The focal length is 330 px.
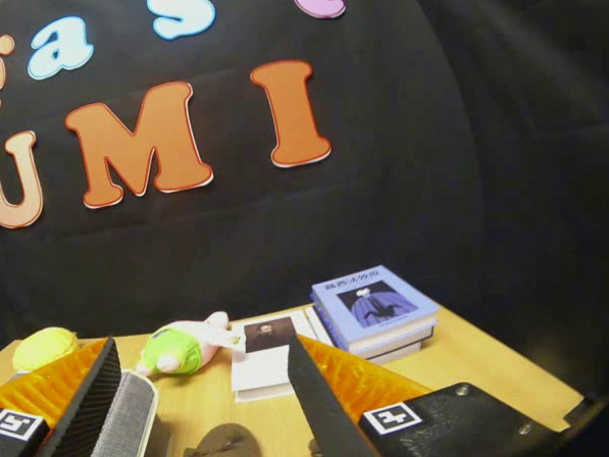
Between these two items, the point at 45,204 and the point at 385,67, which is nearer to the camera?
the point at 45,204

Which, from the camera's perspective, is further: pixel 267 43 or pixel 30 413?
pixel 267 43

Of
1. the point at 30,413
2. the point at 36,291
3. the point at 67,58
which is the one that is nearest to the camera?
the point at 30,413

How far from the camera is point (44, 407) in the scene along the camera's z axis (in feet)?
0.213

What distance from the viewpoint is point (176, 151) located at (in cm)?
76.0

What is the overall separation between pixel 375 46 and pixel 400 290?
75.0cm

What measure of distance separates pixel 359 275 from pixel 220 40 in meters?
0.745

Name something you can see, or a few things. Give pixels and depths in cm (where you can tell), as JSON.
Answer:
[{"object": "plush toy", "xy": [185, 350], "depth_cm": 52.7}, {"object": "white booklet", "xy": [263, 368], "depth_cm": 52.4}, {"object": "yellow ball", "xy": [45, 350], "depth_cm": 50.1}, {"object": "storage box", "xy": [117, 453]}, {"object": "wooden table", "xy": [490, 368]}]

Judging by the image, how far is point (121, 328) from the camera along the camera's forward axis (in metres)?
0.817

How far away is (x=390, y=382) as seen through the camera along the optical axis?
0.107 m

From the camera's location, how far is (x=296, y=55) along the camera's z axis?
78.8 cm

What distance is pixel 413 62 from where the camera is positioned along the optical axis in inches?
33.01

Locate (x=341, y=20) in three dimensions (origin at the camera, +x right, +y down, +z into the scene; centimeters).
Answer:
(16.0, -67.5, 80.2)

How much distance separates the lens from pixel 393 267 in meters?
0.956

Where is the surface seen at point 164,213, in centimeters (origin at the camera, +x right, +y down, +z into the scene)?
(-34.8, -4.0, 78.6)

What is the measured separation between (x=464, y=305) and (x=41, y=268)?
4.308 feet

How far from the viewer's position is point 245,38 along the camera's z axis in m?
0.744

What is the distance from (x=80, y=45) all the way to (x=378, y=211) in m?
1.005
